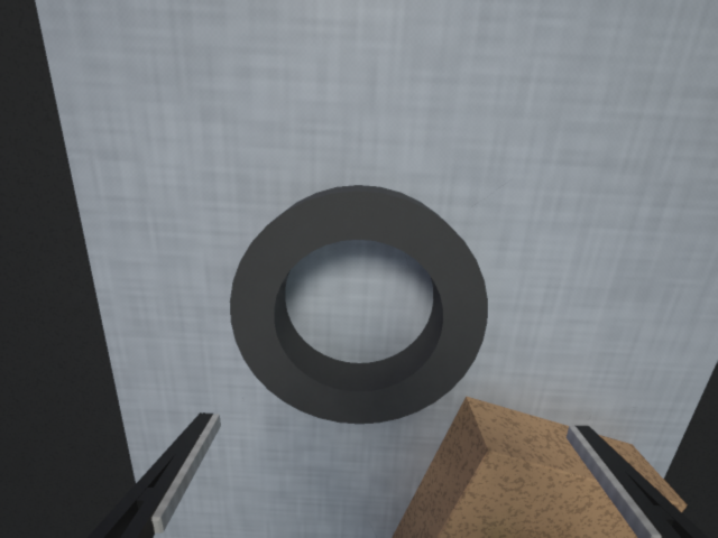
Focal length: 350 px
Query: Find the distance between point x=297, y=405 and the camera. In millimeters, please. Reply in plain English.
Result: In camera coordinates, point x=297, y=405 has a depth of 174 mm.
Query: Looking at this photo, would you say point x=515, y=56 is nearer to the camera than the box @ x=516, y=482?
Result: Yes
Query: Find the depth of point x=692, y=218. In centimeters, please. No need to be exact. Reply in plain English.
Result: Along the camera's viewing axis, point x=692, y=218 is 16 cm out.
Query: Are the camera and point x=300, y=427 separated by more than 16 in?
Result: No
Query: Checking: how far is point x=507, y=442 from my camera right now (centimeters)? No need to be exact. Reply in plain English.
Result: From the viewpoint of this photo, point x=507, y=442 is 17 cm away.
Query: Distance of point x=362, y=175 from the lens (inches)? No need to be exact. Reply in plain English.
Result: Seen from the camera, point x=362, y=175 lies at a depth of 6 in.
